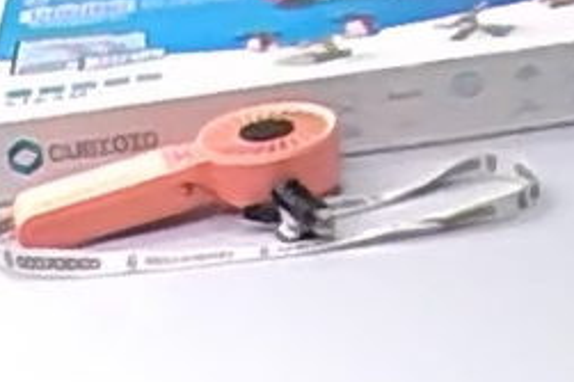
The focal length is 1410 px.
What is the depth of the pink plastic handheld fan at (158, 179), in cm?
80.5
